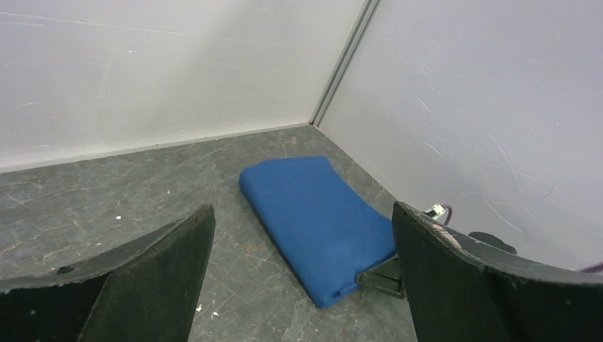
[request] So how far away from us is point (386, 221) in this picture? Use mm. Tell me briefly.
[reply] 649 mm from the camera.
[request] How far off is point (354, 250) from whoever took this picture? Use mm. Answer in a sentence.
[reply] It's roughly 558 mm from the lens.
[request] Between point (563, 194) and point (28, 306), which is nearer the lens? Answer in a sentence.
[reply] Pretty sure it's point (28, 306).
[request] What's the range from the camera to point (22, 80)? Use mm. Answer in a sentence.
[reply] Its depth is about 444 mm.
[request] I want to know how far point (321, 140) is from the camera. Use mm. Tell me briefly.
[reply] 953 mm, roughly.
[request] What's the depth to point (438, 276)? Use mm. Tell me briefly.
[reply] Roughly 97 mm from the viewpoint.
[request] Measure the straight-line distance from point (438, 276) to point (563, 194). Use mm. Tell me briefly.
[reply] 735 mm
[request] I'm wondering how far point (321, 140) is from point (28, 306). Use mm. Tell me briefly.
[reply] About 916 mm apart.
